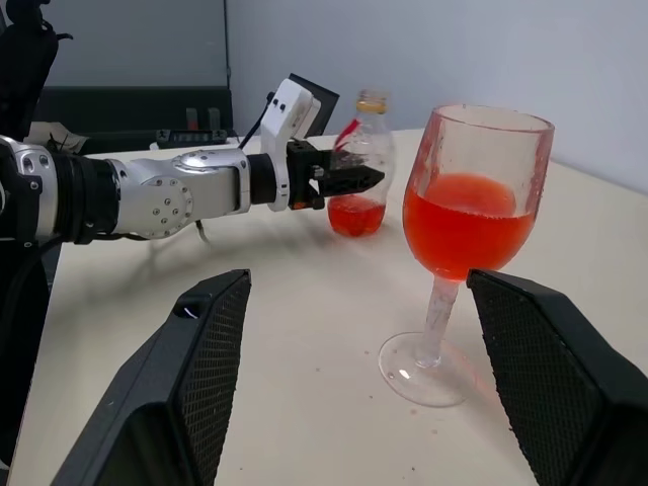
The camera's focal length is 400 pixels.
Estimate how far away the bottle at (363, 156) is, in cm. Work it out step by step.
Actual size ≈ 15.0 cm
Opposite edges: (357, 236), (368, 90)
Apparent size = √((368 - 357)² + (236 - 90)²) = 146 px
Depth = focal length · actual size / apparent size = 400 · 15.0 / 146 = 41.1 cm
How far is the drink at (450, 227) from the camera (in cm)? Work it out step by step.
Actual size ≈ 5.6 cm
Opposite edges: (408, 240), (514, 208)
Apparent size = √((514 - 408)² + (240 - 208)²) = 111 px
Depth = focal length · actual size / apparent size = 400 · 5.6 / 111 = 20.2 cm
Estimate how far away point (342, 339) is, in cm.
30.1
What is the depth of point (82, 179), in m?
0.28
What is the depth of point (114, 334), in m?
0.29
